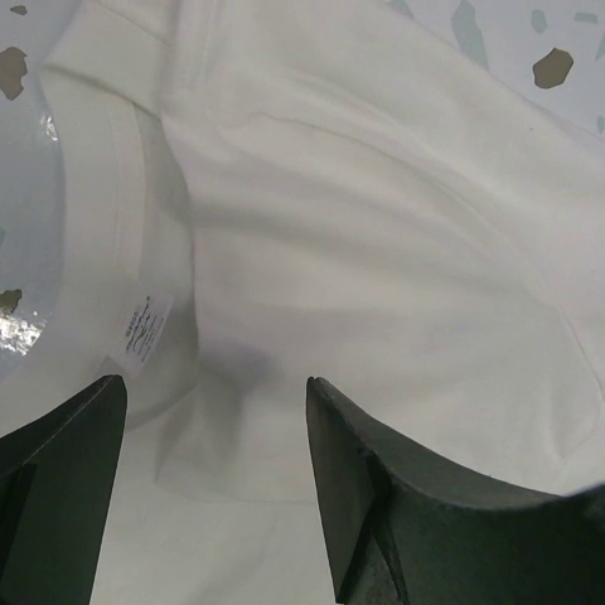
<question>fingertips to the little white tag, forward component along the gripper's pointing direction only? (in centimeters) Number only.</question>
<answer>4.2</answer>
<question>By how much, and which way, is the little white tag off to the side of the gripper? (in centimeters)</question>
<answer>2.9 to the left</answer>
